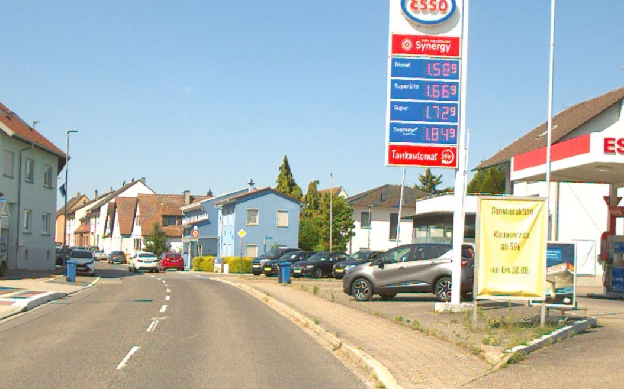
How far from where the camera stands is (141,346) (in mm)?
14962

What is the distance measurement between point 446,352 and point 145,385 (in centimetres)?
471

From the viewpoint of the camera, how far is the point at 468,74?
22036 millimetres

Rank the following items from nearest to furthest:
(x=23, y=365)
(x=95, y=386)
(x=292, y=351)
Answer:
(x=95, y=386), (x=23, y=365), (x=292, y=351)

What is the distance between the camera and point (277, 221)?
259 feet

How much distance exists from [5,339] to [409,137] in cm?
1003

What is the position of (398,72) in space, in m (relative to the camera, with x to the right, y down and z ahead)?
(1.94, -2.61, 21.79)

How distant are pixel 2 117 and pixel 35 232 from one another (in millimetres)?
7579

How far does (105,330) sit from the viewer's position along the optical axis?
1772 centimetres

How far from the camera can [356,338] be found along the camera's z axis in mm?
15538

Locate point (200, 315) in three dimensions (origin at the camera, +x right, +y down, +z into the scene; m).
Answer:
(-2.61, 2.72, 22.27)

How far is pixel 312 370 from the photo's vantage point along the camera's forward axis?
1226 centimetres

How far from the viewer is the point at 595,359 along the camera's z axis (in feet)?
43.9

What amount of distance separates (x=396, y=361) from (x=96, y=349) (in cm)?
486

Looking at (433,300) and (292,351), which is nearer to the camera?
(292,351)

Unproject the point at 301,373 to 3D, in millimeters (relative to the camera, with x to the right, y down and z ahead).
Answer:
(-133, 2152, 11920)

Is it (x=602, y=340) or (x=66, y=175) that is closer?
(x=602, y=340)

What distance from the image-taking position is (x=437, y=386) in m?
10.8

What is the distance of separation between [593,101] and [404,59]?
115ft

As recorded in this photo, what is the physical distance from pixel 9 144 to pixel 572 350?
1672 inches

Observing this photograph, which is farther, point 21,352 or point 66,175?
point 66,175

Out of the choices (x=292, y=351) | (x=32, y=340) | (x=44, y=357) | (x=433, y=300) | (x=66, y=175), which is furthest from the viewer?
(x=66, y=175)

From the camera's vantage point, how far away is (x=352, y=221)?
65.2 meters
